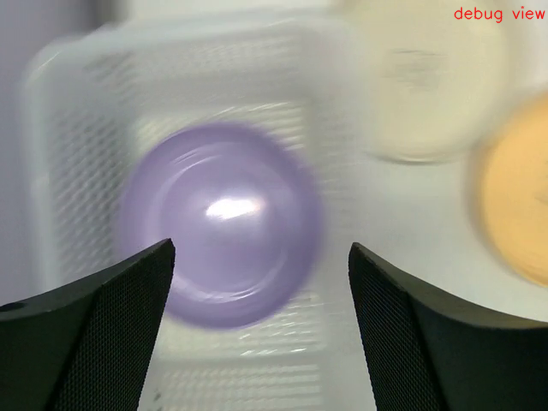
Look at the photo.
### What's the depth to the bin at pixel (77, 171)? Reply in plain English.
Roughly 289 millimeters.

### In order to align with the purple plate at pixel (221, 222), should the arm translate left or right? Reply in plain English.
Going by the photo, left.

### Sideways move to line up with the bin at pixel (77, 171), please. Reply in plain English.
Should be 166 millimeters left.

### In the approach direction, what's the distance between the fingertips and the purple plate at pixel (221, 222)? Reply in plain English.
Close to 128 millimeters.

